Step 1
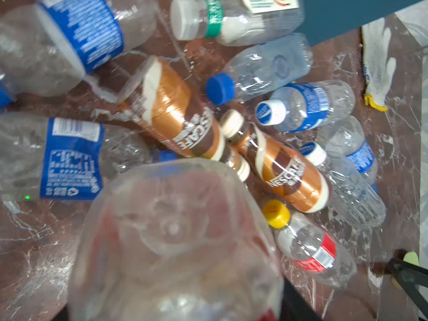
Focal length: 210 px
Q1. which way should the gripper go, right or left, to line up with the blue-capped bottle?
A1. Left.

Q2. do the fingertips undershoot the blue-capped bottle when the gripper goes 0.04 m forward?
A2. Yes.

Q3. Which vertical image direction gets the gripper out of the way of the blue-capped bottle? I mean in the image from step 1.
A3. Down.

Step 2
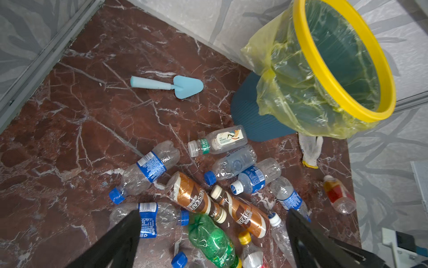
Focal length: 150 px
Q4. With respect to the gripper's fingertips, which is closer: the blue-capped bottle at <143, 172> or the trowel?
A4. The blue-capped bottle.

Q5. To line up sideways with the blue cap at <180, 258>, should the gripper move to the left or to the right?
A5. Left.

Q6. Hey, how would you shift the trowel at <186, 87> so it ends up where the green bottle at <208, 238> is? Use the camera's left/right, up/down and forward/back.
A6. 0.07 m to the right, 0.34 m down and 0.13 m back.

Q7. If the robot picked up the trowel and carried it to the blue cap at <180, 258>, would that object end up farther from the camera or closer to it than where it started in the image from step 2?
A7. Closer.

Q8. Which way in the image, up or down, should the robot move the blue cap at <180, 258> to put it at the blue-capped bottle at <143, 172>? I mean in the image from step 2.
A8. Up.

